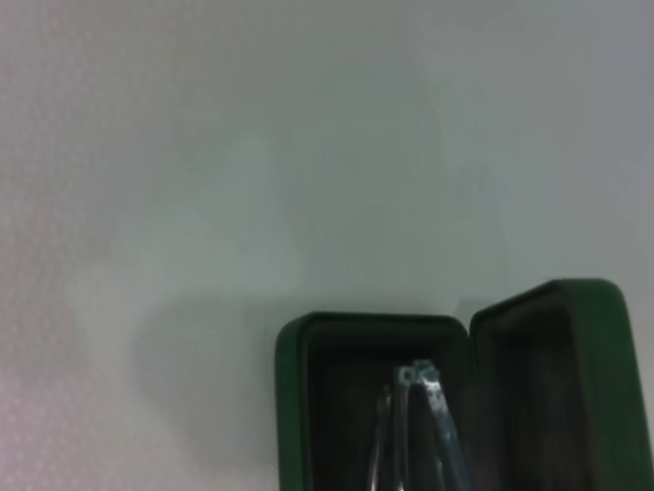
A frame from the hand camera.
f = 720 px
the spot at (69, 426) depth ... 0.191 m.
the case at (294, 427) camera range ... 0.206 m.
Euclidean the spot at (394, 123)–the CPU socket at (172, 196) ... No CPU socket in view.
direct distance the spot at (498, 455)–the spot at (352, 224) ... 0.089 m.
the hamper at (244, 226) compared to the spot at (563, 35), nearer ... Not in this picture.
